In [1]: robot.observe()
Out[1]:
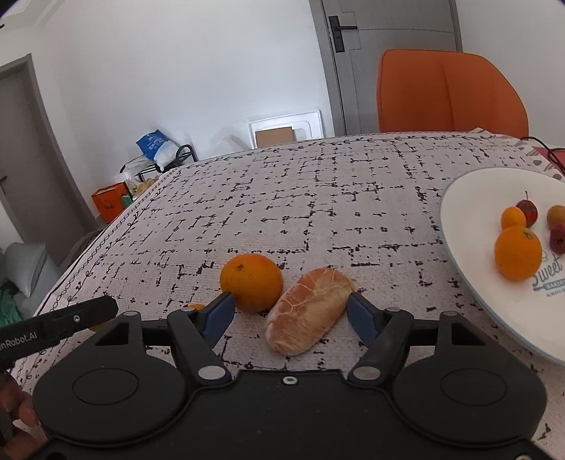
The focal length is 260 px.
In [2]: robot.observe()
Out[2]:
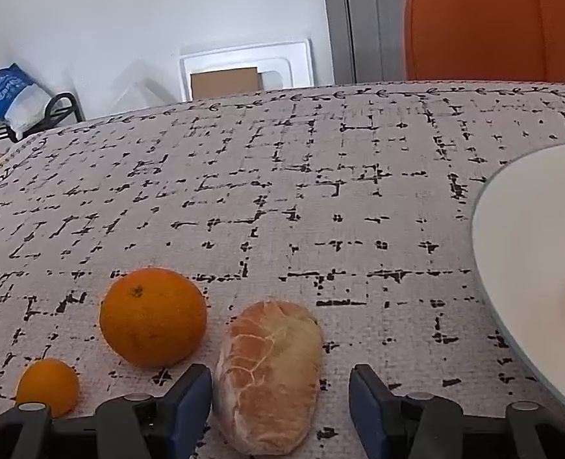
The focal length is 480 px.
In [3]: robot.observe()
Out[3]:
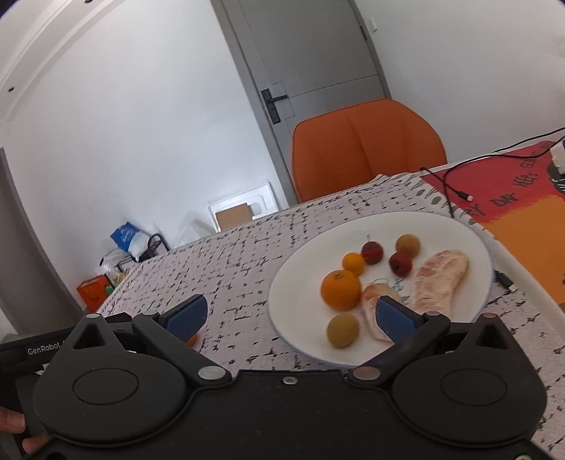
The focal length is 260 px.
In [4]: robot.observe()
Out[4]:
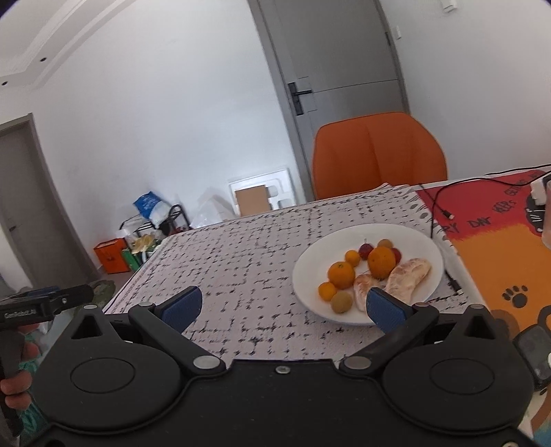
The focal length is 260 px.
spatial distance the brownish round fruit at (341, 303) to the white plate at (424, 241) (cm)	15.0
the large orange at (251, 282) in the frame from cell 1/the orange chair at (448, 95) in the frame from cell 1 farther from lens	orange chair
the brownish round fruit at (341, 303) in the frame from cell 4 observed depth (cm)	29.3
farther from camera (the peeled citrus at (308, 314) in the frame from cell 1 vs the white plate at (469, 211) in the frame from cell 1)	white plate
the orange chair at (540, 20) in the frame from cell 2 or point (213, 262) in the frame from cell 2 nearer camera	point (213, 262) in the frame from cell 2
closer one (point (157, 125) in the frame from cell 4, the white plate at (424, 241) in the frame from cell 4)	white plate at (424, 241) in the frame from cell 4
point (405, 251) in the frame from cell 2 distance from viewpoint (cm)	22.3
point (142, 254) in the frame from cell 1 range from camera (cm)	25.5
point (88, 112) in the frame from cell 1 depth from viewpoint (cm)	160.0
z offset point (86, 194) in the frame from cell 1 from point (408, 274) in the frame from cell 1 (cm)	185.5
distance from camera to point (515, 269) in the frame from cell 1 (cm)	12.4
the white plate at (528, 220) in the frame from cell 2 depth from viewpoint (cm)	19.1
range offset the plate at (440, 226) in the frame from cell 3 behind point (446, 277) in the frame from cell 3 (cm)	5.1
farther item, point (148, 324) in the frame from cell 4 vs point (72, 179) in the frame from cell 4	point (72, 179) in the frame from cell 4
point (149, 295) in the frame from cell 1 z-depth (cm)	20.7
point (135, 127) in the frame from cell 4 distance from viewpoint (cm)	174.9
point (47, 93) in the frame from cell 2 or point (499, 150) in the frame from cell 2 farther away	point (47, 93) in the frame from cell 2
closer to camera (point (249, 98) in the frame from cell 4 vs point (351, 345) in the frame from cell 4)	point (351, 345) in the frame from cell 4
